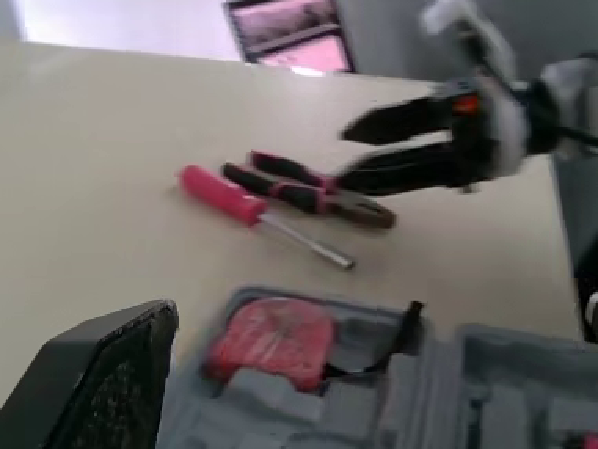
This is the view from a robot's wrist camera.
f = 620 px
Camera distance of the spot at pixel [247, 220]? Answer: 439 mm
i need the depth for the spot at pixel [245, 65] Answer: 754 mm
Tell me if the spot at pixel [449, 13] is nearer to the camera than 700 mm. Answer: yes
